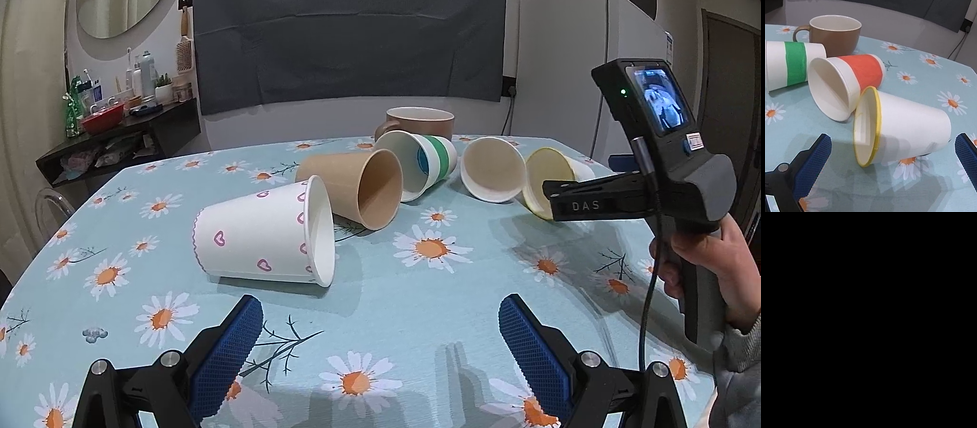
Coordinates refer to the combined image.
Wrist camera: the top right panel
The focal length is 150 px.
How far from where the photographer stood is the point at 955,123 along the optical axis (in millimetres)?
226

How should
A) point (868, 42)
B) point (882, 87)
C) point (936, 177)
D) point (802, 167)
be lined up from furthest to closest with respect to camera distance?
1. point (868, 42)
2. point (882, 87)
3. point (936, 177)
4. point (802, 167)

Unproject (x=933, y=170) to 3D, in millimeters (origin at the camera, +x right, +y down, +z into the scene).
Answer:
(72, 79, 162)

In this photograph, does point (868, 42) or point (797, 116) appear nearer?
point (797, 116)

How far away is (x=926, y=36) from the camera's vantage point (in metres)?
0.834

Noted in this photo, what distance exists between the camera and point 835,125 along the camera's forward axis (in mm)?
184

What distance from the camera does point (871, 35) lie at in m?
0.862

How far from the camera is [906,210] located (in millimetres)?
126

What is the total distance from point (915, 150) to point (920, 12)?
0.859 m

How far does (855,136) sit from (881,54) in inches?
8.92

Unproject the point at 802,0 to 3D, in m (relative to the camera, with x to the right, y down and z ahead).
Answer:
(-0.454, -0.626, 0.722)

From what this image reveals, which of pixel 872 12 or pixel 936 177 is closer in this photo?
pixel 936 177

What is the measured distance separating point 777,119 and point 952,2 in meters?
0.974

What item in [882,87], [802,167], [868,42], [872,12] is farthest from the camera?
[872,12]

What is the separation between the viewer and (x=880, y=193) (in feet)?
0.447

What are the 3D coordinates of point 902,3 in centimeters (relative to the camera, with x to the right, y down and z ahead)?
(16.2, -56.7, 70.6)

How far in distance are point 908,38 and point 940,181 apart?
877 mm

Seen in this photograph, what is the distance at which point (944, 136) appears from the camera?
0.479 ft

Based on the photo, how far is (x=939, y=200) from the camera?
135mm

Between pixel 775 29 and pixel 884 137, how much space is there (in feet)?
1.422

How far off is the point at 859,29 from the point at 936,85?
0.189 meters

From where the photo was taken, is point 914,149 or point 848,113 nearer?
point 914,149

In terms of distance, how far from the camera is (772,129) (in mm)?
156
